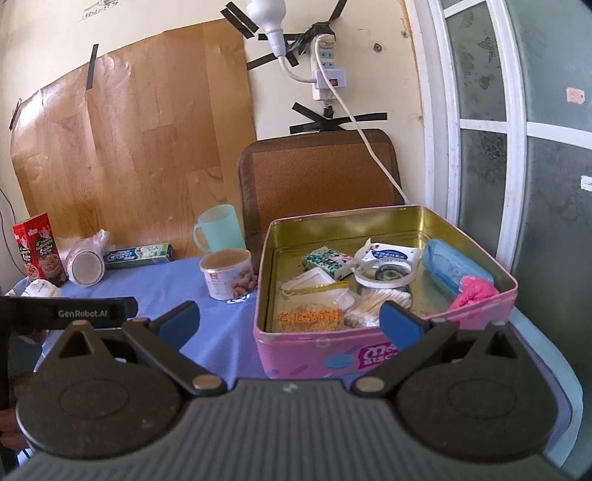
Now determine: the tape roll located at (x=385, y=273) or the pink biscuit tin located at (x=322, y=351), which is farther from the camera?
the tape roll
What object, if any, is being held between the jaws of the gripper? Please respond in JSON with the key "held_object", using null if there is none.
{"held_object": null}
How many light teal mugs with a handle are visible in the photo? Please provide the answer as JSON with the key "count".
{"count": 1}
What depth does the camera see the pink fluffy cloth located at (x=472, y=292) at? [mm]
250 mm
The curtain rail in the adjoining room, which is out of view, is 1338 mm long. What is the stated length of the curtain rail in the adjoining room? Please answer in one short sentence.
The curtain rail is 1338 mm long.
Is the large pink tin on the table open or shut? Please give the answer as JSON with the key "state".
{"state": "open"}
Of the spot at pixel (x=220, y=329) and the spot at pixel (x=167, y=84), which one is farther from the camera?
the spot at pixel (x=167, y=84)
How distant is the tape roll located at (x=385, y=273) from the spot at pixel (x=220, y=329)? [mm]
241 mm
